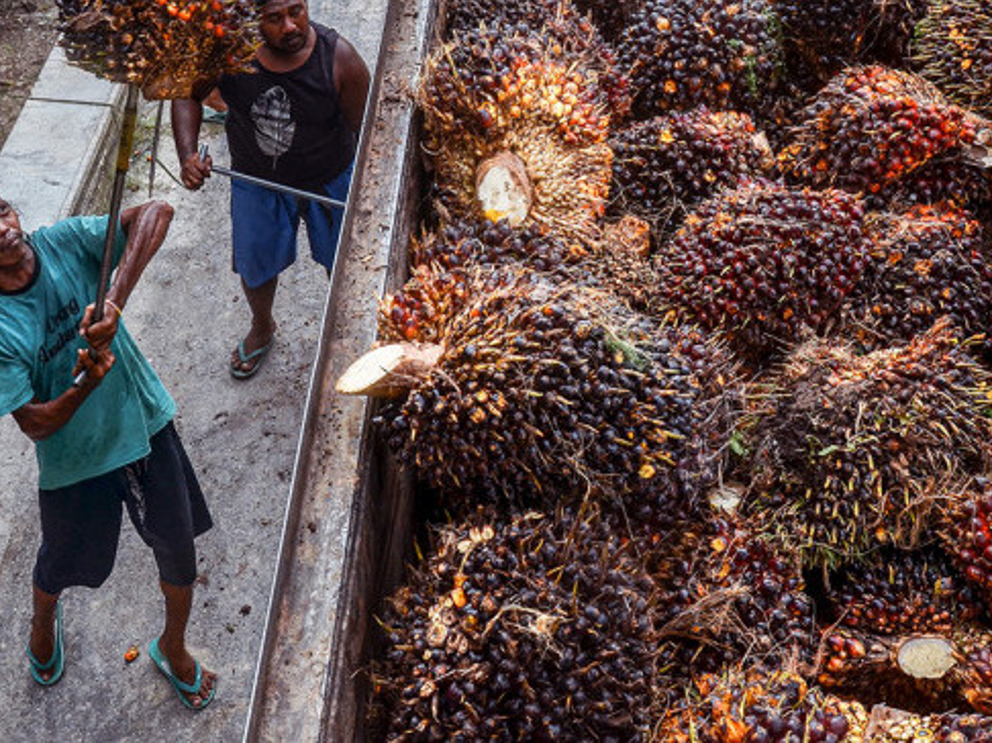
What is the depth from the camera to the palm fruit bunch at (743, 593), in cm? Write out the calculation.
Edge pixels: (656, 607), (813, 607)
Actual span across the line of sight: about 28.9 cm
Span in pixels = 813 - 656 = 157 px
Focal length: about 1090 px
Depth = focal length * actual span / span in pixels = 1090 * 28.9 / 157 = 200.6 cm
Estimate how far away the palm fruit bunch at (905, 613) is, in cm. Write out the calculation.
Edge pixels: (822, 633), (981, 633)
Actual span across the line of sight: about 29.8 cm
Span in pixels = 981 - 822 = 159 px
Depth = focal length * actual span / span in pixels = 1090 * 29.8 / 159 = 204.3 cm
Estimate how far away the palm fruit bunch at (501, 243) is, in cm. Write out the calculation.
Edge pixels: (412, 243), (592, 249)
Actual span across the line of sight: about 39.3 cm
Span in pixels = sqrt((592 - 412)^2 + (249 - 243)^2) = 180 px
Depth = focal length * actual span / span in pixels = 1090 * 39.3 / 180 = 238.0 cm
